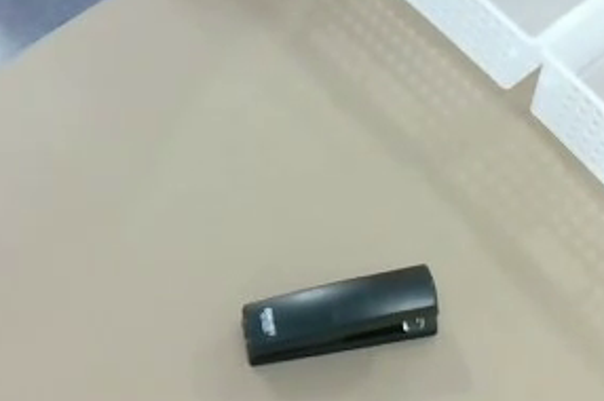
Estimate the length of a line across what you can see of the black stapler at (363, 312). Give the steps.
Physical size ~ 11.3 cm
Edge pixels: (243, 336), (435, 298)
Size in pixels = sqrt((435 - 243)**2 + (336 - 298)**2) = 196 px
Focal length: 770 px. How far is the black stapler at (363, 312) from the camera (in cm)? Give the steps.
Distance = focal length * physical size / size in pixels = 770 * 11.3 / 196 = 44.4 cm
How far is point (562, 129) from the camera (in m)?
0.510
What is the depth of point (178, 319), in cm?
48.4
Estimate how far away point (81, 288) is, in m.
0.493
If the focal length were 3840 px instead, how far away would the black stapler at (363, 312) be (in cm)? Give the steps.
Distance = focal length * physical size / size in pixels = 3840 * 11.3 / 196 = 221.4 cm
